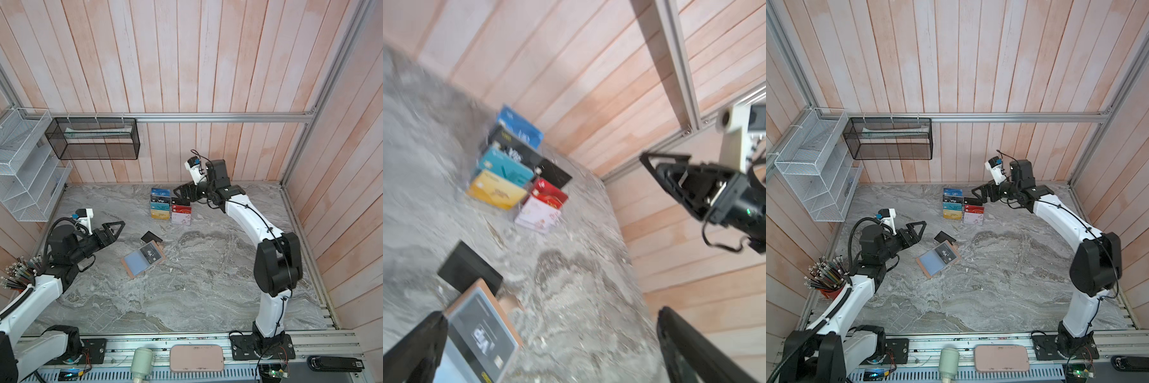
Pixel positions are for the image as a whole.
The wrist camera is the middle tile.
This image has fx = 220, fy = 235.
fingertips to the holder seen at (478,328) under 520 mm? Yes
